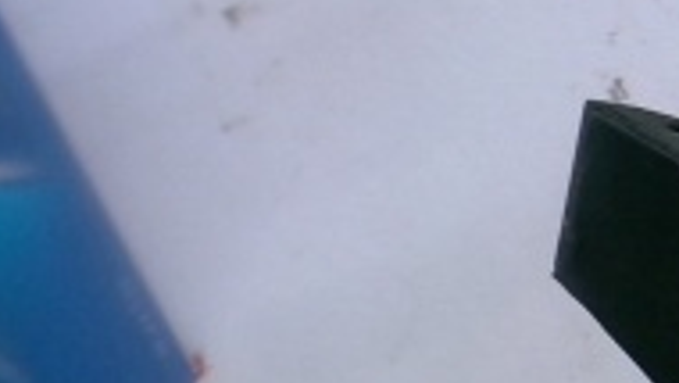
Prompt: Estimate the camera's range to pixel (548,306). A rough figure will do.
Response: I'd say 12 inches.

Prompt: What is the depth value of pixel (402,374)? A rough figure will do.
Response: It's about 12 inches away.

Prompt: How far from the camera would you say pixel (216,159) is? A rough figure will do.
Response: That's 12 inches.

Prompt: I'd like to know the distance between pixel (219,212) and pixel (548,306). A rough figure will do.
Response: roughly 5 inches

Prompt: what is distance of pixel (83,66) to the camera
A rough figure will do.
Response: Roughly 11 inches from the viewpoint.

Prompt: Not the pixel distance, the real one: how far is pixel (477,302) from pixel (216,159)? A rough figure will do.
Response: Straight line: 4 inches.

